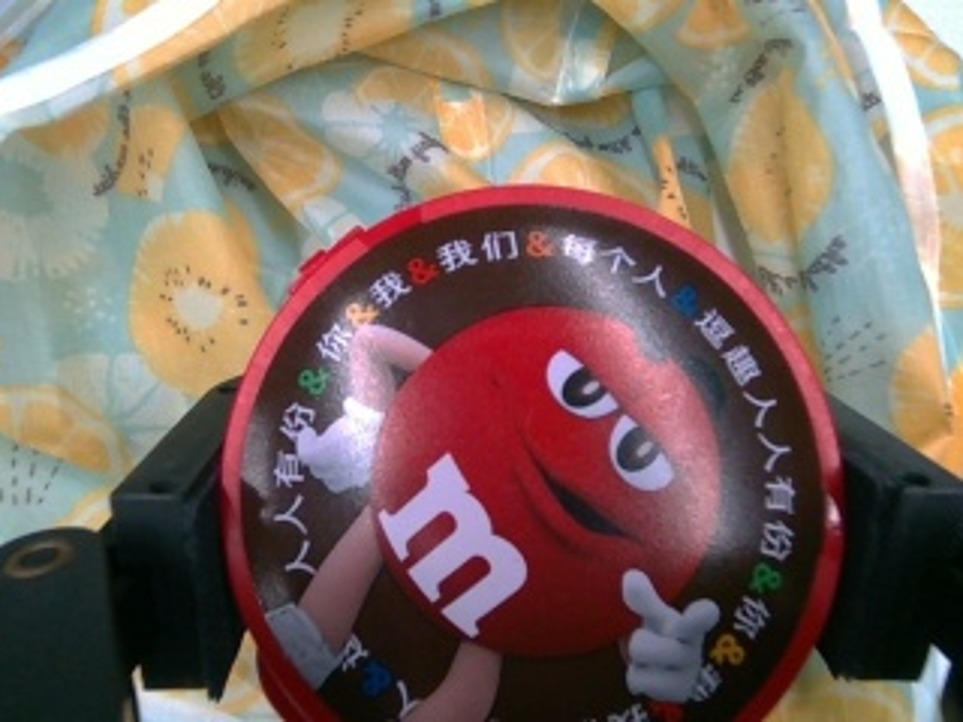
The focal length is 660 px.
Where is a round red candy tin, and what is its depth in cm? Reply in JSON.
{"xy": [534, 464], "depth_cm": 5.9}
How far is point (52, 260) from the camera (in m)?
0.161
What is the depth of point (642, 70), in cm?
18.9
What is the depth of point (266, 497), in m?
0.060
